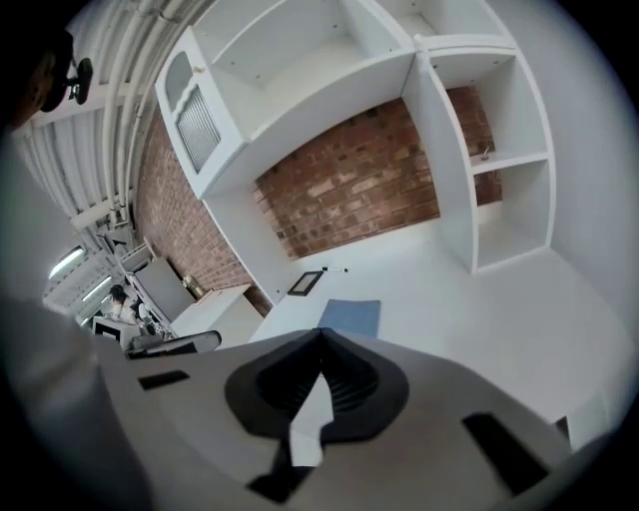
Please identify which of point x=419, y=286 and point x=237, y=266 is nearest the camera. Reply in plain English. I'd say point x=419, y=286.
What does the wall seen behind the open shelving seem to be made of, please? It seems to be brick.
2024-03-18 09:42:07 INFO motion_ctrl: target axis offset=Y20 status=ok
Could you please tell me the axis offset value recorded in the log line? The offset is Y20.
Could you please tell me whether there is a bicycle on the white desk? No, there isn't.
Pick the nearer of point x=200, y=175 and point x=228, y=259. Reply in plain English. Should be point x=200, y=175.
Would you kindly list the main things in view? There is a white desk with shelves, a glass-fronted cabinet door, a flat blue item, a small dark-framed item, a reddish wall, ceiling pipes and lights, and part of the gripper.
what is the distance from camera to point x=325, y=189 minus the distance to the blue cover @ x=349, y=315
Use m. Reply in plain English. It's 0.225m deeper.
